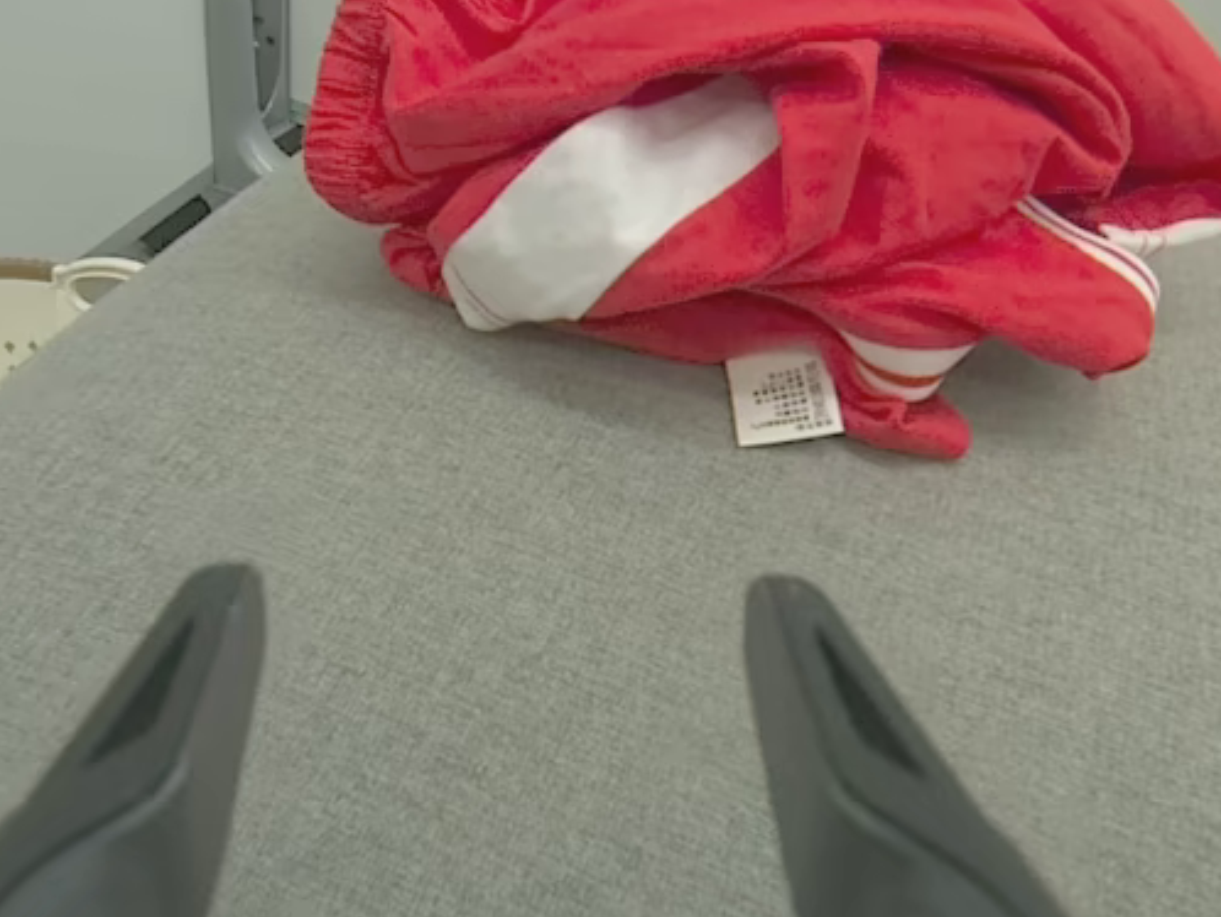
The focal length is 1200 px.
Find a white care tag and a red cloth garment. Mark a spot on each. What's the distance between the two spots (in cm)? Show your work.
White care tag: pixel (778, 381), depth ≈ 30.9 cm
Red cloth garment: pixel (778, 104), depth ≈ 26.5 cm
Offset across the image ≈ 5.7 cm
Depth offset = 30.9 - 26.5 = 4.4 cm
Distance = √(offset across the image² + depth offset²) = √(5.7² + 4.4²) = 7.2 cm
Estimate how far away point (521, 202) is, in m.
0.28
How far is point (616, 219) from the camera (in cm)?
27.3
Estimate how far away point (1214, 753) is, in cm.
24.8
